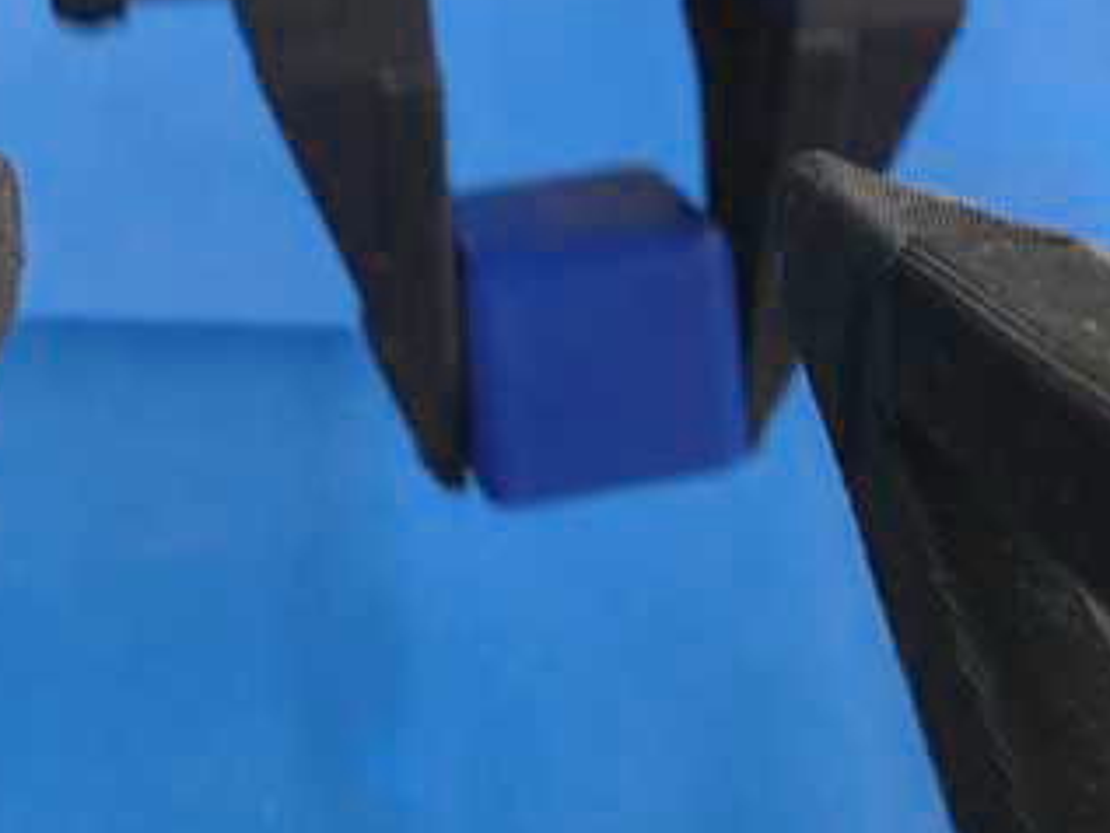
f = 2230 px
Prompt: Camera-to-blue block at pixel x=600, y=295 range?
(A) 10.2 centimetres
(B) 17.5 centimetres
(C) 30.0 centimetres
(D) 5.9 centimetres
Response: (C) 30.0 centimetres

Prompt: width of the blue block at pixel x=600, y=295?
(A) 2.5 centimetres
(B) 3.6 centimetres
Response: (B) 3.6 centimetres

